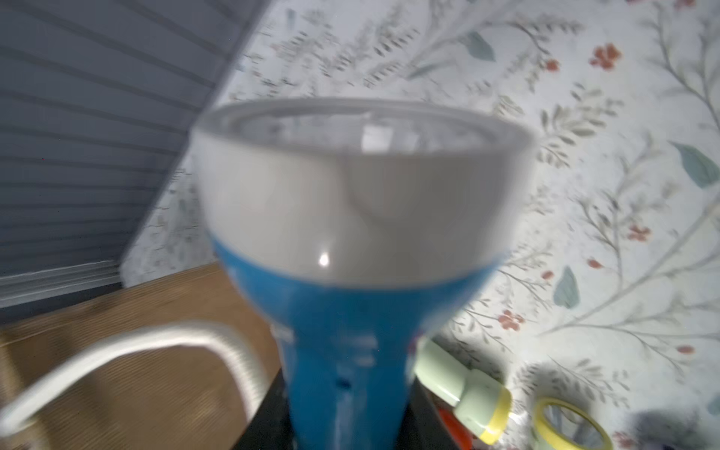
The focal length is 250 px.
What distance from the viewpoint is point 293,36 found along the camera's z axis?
0.335m

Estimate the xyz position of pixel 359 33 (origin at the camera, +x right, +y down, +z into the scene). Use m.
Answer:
(0.013, -0.198, 0.287)

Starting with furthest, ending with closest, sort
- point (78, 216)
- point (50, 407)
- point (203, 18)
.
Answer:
1. point (78, 216)
2. point (203, 18)
3. point (50, 407)

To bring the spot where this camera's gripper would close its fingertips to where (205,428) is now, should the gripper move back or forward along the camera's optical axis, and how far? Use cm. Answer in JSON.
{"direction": "forward", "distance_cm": 8.5}

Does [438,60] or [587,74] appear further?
[438,60]

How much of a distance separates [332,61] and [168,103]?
308mm

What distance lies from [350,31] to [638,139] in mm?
280

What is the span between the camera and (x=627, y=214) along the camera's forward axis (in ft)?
0.617

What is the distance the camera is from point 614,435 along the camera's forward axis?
0.198 meters

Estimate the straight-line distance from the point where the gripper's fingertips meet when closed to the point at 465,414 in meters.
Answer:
0.182

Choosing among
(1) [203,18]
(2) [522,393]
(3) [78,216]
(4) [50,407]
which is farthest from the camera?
(3) [78,216]

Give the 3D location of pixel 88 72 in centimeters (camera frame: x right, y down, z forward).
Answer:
(-34.6, -18.3, 33.4)

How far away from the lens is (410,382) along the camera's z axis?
0.070 meters

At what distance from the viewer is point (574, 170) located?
202 millimetres

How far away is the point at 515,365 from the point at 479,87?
239 millimetres

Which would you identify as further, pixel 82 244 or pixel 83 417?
pixel 82 244

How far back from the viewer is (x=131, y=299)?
0.203 metres

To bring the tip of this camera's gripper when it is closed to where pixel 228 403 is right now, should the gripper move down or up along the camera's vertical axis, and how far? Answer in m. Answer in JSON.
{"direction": "down", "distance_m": 0.084}

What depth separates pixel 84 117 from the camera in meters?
0.374

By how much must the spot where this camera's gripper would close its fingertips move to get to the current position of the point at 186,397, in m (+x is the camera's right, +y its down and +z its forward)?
(-0.119, 0.070, 0.089)

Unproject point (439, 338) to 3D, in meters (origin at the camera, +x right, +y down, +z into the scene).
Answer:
(0.094, 0.114, 0.261)

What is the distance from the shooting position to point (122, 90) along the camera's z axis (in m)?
0.372

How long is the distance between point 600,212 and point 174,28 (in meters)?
0.516

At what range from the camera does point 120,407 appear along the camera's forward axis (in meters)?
0.159

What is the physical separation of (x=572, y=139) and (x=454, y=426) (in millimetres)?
234

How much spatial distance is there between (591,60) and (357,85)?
0.670 feet

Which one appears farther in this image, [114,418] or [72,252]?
[72,252]
